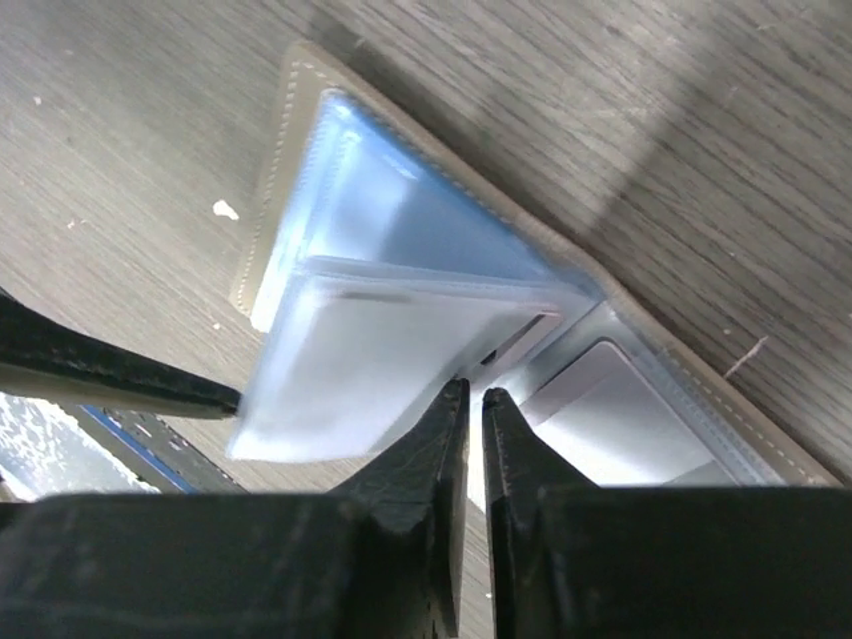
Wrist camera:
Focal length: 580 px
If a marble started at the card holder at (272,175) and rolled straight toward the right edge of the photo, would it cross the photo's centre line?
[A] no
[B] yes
[B]
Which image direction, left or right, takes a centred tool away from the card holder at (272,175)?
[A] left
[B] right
[B]
